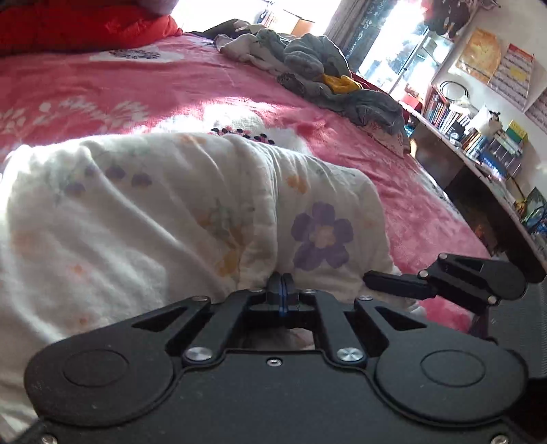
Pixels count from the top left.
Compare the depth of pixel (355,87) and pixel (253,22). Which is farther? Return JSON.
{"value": "pixel (253,22)"}
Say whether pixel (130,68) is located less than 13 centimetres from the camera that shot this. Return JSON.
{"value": false}
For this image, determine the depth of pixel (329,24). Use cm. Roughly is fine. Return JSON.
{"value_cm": 175}
